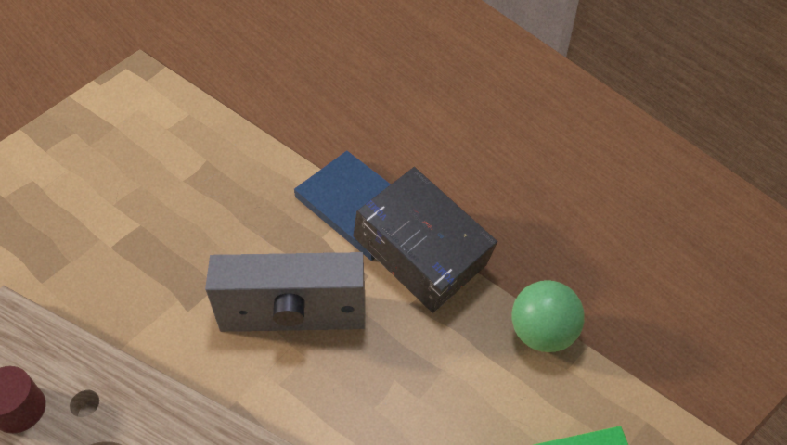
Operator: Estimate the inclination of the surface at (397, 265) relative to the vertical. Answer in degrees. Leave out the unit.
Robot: 0
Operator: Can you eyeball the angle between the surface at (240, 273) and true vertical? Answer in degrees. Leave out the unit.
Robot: 90
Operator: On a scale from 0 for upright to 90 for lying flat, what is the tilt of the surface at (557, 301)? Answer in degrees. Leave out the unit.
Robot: 81
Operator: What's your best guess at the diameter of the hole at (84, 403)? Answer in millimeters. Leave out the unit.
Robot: 17
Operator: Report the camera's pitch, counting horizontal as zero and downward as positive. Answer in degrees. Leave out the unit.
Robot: 53
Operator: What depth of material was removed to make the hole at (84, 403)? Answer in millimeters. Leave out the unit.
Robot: 15
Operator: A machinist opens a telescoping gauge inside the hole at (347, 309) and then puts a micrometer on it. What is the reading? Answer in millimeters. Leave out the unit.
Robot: 8
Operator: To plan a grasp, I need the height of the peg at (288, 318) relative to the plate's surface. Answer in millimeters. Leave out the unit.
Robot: 12
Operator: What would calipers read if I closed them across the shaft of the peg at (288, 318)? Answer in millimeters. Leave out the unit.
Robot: 18
